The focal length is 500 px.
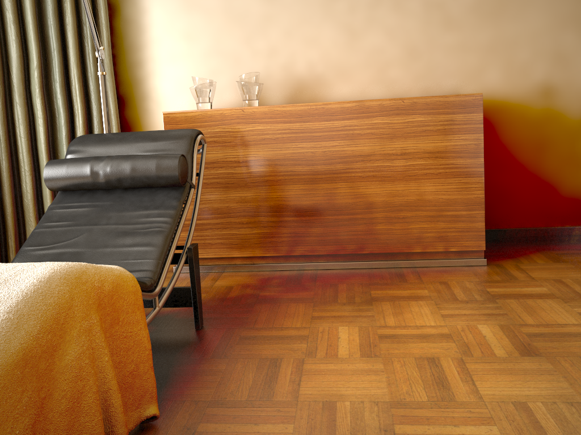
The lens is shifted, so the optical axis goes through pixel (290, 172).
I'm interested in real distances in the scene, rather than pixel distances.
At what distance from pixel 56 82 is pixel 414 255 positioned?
2.16 m

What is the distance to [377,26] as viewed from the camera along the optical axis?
2971 mm

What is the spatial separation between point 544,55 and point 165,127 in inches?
86.3

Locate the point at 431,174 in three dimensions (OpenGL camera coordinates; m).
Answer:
(0.73, -0.01, -2.59)

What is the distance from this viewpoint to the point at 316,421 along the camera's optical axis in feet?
4.40

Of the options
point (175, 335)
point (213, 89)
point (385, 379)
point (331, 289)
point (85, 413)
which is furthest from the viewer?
point (213, 89)

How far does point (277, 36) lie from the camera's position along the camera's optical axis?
303 centimetres

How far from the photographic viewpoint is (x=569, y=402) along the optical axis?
1.36 metres

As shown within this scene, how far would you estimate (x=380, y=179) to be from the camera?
2.62m

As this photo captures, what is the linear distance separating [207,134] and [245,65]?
616 millimetres

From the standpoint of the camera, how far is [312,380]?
155 cm

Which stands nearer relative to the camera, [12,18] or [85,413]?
[85,413]

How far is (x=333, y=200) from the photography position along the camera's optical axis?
2.66m

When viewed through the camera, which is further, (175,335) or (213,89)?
(213,89)

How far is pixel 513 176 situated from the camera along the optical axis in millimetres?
2981

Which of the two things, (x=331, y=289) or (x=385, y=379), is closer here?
(x=385, y=379)

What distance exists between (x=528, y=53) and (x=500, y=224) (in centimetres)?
102

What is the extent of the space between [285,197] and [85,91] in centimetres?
133

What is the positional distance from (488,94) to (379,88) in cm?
64

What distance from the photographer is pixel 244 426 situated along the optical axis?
1335 millimetres

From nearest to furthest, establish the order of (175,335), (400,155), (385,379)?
(385,379), (175,335), (400,155)

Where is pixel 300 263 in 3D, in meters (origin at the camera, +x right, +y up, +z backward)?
(0.05, -0.50, -2.73)

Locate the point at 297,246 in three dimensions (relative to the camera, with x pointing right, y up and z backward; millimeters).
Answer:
(38, -401, -2704)
